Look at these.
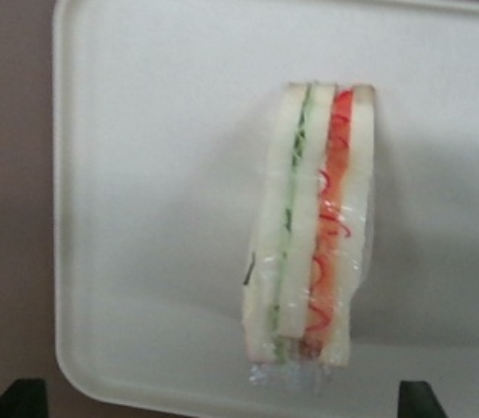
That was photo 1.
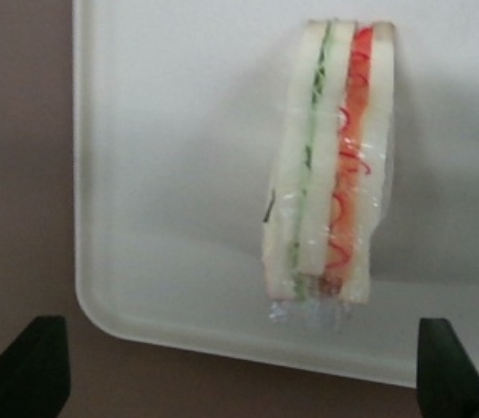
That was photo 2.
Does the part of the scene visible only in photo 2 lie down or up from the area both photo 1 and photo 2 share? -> down
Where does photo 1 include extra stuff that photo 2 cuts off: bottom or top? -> top
